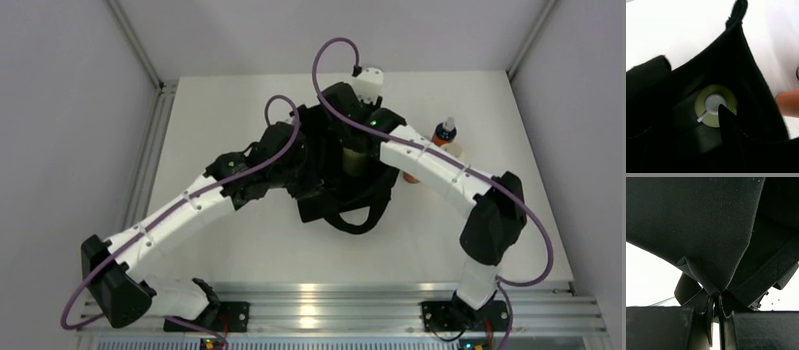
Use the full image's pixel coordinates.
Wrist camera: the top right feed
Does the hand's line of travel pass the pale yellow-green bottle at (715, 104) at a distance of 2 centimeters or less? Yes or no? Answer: no
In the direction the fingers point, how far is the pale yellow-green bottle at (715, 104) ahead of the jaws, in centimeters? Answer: 2.4 centimeters
